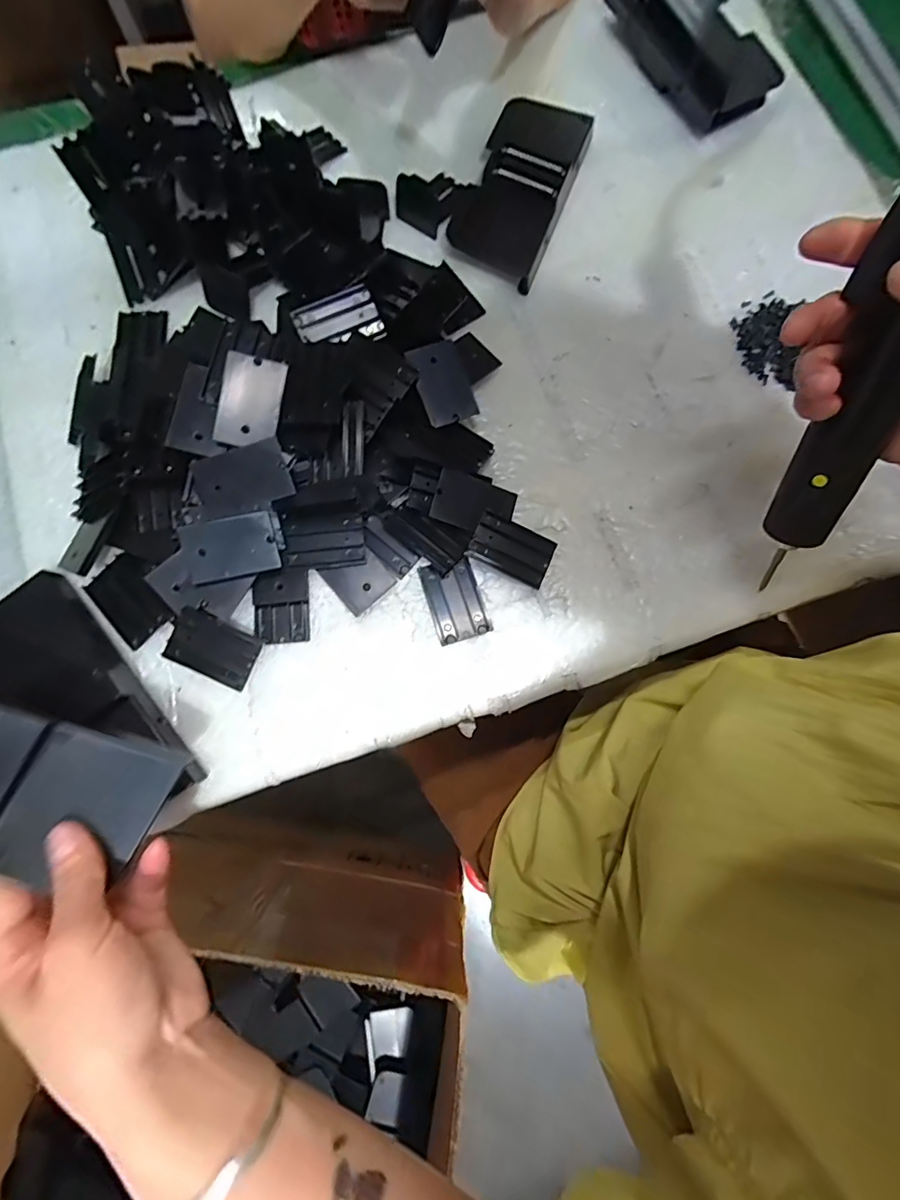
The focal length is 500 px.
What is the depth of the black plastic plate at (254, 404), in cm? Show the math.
Endpoints: (252, 355), (235, 447)
Real span ≈ 5.8 cm
Apparent span = √((252 - 235)² + (447 - 355)²) = 94 px
Depth = focal length × real span / apparent span = 500 × 5.8 / 94 = 30.9 cm
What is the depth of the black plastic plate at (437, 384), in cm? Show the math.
Endpoints: (428, 345), (457, 422)
Real span ≈ 5.7 cm
Apparent span = √((457 - 428)² + (422 - 345)²) = 82 px
Depth = focal length × real span / apparent span = 500 × 5.7 / 82 = 34.8 cm
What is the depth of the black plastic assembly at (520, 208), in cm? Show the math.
Endpoints: (552, 105), (484, 268)
Real span ≈ 13.9 cm
Apparent span = √((552 - 484)² + (268 - 105)²) = 177 px
Depth = focal length × real span / apparent span = 500 × 13.9 / 177 = 39.3 cm
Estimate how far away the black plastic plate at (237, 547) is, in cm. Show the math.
Endpoints: (180, 552), (282, 534)
Real span ≈ 6.5 cm
Apparent span = √((282 - 180)² + (552 - 534)²) = 104 px
Depth = focal length × real span / apparent span = 500 × 6.5 / 104 = 31.2 cm
